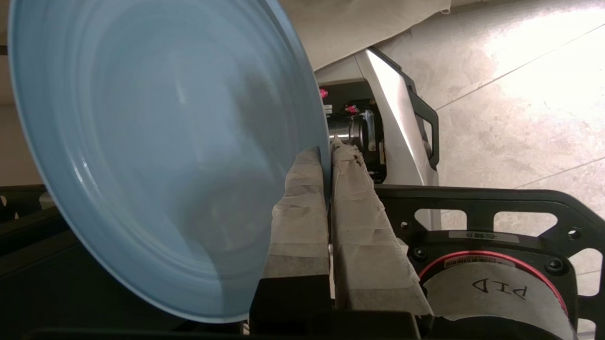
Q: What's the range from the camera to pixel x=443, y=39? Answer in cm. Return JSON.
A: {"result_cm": 91.6}
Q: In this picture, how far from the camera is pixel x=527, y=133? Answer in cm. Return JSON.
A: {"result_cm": 90.6}
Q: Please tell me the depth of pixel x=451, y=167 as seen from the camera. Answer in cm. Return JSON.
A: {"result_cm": 101.9}
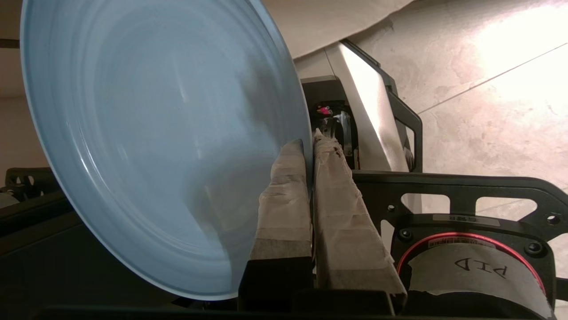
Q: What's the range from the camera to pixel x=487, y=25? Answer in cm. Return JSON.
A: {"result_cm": 67.4}
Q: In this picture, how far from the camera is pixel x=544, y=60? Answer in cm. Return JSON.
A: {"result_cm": 65.0}
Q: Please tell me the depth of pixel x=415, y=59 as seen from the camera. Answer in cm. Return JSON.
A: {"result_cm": 76.6}
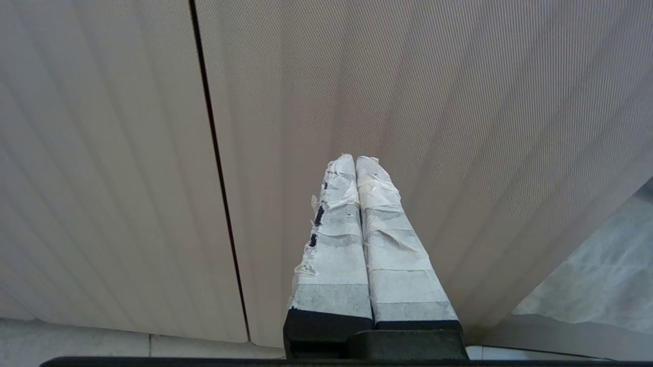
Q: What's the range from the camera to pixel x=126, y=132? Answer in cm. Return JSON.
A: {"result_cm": 29.8}
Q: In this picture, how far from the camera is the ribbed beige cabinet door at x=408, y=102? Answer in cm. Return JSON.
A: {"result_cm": 26.3}
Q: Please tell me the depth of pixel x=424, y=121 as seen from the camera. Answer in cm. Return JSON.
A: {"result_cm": 27.4}
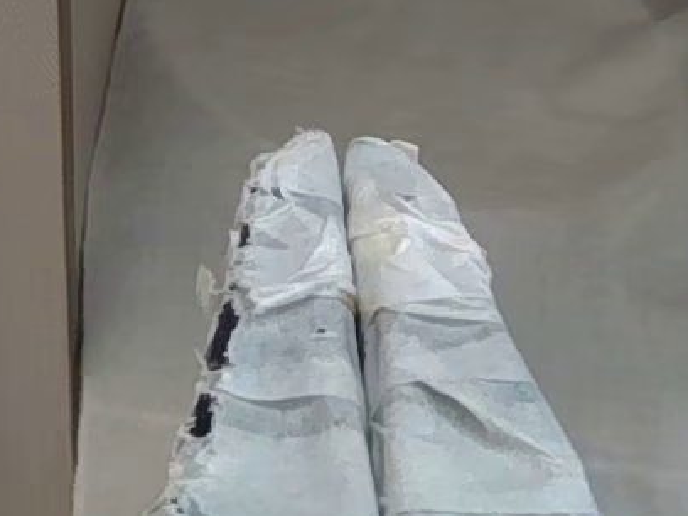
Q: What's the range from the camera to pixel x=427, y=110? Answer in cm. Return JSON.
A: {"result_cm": 44.6}
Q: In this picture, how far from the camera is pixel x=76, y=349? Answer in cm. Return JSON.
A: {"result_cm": 37.3}
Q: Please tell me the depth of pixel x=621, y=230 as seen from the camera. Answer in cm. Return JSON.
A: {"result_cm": 41.9}
